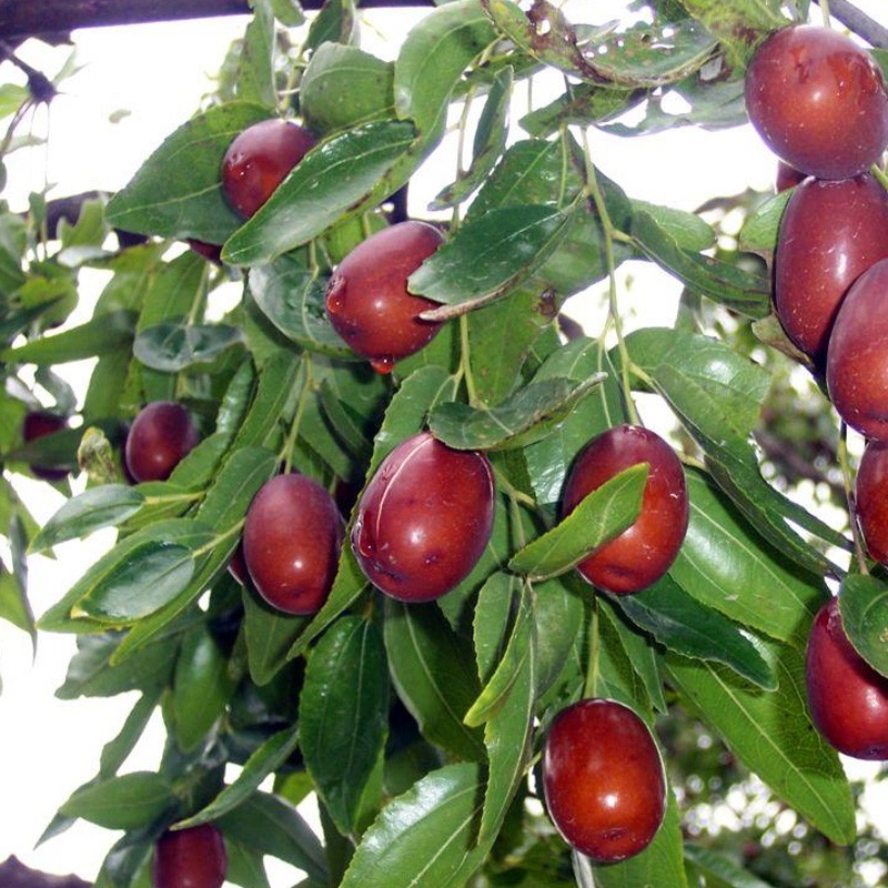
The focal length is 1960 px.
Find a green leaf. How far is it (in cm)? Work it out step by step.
Pixel: (345, 715)
Edge pixels: (339, 828), (350, 617)
Apparent size = √((350 - 339)² + (828 - 617)²) = 211 px
Real size ≈ 4.6 cm
Distance from the camera = focal length × real size / apparent size = 1960 × 4.6 / 211 = 42.7 cm
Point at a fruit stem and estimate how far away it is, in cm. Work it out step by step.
Pixel: (612, 275)
Edge pixels: (583, 129), (636, 424)
Apparent size = √((636 - 583)² + (424 - 129)²) = 300 px
Real size ≈ 5.7 cm
Distance from the camera = focal length × real size / apparent size = 1960 × 5.7 / 300 = 37.2 cm
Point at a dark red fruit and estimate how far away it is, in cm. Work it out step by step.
Pixel: (423, 518)
Edge pixels: (392, 596), (454, 450)
Apparent size = √((454 - 392)² + (596 - 450)²) = 159 px
Real size ≈ 2.8 cm
Distance from the camera = focal length × real size / apparent size = 1960 × 2.8 / 159 = 34.5 cm
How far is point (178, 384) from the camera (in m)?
0.531
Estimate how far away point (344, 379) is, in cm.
44.1
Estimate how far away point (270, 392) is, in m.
0.417
